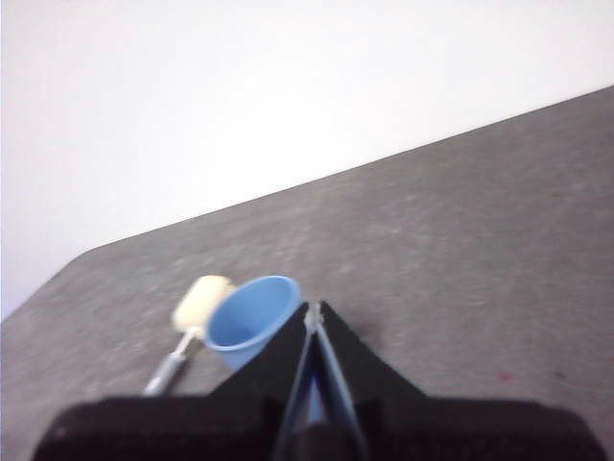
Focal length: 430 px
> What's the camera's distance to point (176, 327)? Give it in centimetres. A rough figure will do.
58 centimetres
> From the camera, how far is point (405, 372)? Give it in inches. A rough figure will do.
14 inches
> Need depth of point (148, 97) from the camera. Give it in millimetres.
819 millimetres
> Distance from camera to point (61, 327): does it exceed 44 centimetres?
Yes
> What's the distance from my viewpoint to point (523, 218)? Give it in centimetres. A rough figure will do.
47 centimetres
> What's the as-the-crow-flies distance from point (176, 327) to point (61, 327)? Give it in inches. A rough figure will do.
11 inches
